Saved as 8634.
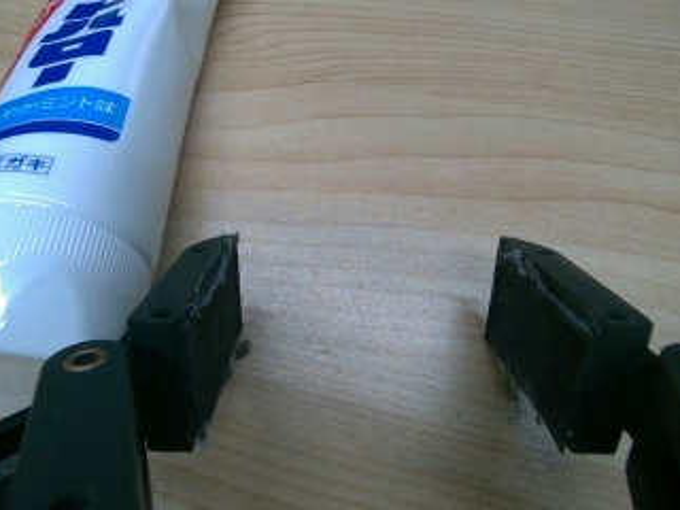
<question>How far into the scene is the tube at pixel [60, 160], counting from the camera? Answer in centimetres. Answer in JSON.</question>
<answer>{"answer_cm": 8.2}</answer>
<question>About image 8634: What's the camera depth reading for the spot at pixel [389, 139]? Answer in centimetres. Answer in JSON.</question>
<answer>{"answer_cm": 13.7}</answer>
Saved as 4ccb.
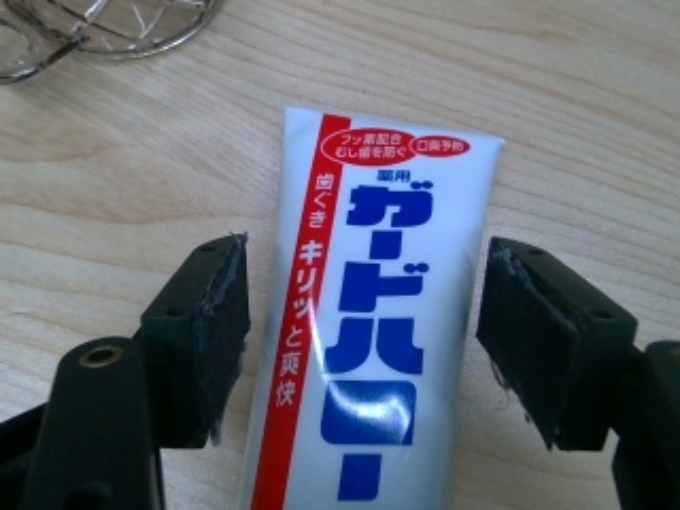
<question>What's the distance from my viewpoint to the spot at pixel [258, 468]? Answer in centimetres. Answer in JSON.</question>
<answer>{"answer_cm": 8.7}</answer>
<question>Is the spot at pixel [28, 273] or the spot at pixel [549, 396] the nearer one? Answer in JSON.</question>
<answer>{"answer": "spot at pixel [549, 396]"}</answer>
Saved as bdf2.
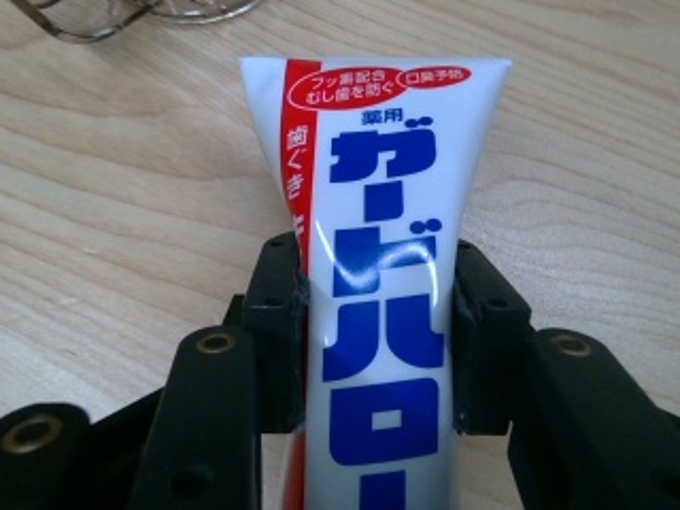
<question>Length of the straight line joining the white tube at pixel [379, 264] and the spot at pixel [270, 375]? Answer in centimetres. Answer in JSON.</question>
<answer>{"answer_cm": 2.7}</answer>
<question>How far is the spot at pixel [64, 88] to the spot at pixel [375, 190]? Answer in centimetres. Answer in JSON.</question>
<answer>{"answer_cm": 11.8}</answer>
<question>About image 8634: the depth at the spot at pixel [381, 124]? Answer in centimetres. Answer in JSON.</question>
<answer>{"answer_cm": 14.0}</answer>
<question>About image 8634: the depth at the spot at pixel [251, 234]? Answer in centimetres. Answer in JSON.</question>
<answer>{"answer_cm": 12.0}</answer>
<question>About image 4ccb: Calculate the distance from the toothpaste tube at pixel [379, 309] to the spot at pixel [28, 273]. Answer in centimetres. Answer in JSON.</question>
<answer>{"answer_cm": 9.6}</answer>
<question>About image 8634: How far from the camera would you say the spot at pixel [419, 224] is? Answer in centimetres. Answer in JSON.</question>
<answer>{"answer_cm": 12.3}</answer>
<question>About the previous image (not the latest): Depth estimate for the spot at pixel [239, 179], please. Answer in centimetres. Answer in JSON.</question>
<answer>{"answer_cm": 13.3}</answer>
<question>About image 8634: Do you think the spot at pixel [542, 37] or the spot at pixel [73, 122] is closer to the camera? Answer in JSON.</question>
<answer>{"answer": "spot at pixel [73, 122]"}</answer>
